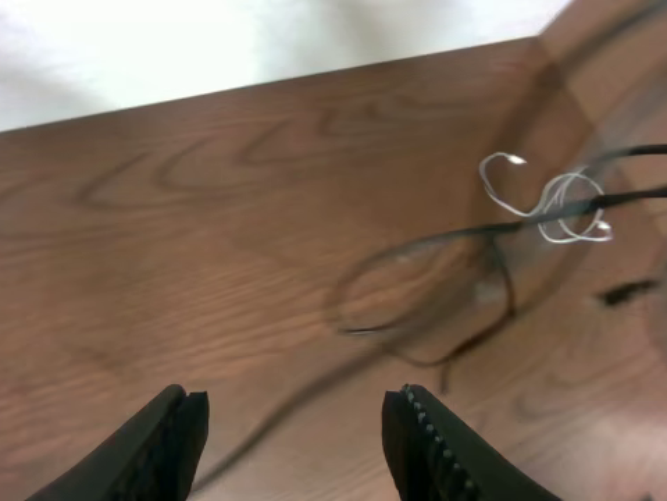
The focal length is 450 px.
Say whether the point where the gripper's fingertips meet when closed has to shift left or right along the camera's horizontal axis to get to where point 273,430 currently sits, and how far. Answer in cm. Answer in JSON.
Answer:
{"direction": "left", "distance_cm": 5.7}

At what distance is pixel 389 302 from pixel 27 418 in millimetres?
420

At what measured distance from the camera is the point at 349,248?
599mm

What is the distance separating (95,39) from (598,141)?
0.861m

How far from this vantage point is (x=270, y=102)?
0.631 m

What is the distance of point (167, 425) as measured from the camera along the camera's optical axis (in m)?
0.072

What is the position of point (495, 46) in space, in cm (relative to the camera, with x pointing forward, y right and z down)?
(86.7, 30.1, -38.1)

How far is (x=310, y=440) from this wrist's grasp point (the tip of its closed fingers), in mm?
440

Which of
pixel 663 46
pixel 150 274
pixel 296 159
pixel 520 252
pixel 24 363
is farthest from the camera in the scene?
pixel 663 46

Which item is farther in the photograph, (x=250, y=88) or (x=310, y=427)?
(x=250, y=88)

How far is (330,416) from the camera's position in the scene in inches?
20.27

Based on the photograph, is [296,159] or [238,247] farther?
[296,159]

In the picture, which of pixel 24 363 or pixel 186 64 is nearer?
pixel 24 363

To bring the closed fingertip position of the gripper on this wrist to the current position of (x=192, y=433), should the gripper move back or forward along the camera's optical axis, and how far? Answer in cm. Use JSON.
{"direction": "back", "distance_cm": 2.4}

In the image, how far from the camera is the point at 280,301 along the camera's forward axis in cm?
53.8

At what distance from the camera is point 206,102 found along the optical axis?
1.942 ft

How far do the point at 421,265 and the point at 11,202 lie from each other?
505mm

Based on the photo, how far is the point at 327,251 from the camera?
58.6 cm

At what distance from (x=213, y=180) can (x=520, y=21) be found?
25.42 inches

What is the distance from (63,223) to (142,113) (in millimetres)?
173

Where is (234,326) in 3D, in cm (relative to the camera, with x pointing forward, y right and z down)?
(50.7, -11.4, 8.6)

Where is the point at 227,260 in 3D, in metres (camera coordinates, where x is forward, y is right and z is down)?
(0.529, -0.127, 0.012)

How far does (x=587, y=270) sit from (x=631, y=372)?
163 millimetres

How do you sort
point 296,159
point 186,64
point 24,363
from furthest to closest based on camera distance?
point 296,159
point 186,64
point 24,363

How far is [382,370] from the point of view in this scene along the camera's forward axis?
22.00 inches

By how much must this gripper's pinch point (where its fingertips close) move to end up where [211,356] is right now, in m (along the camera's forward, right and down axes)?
(0.391, -0.125, 0.083)

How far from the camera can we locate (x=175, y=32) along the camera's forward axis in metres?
0.470
